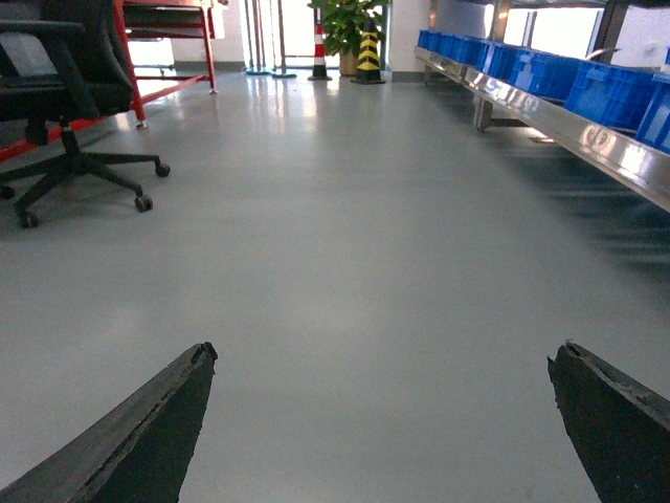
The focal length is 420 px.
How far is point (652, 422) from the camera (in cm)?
7.0
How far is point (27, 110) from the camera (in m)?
1.283
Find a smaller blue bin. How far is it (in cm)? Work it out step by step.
Location: (542, 73)
Edges: (539, 96), (548, 54)
Size in the image = sqrt((548 - 539)**2 + (96 - 54)**2) = 43 px
True size ~ 15.2 cm
Distance = focal length * true size / size in the image = 420 * 15.2 / 43 = 148.5 cm
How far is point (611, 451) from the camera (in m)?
0.080
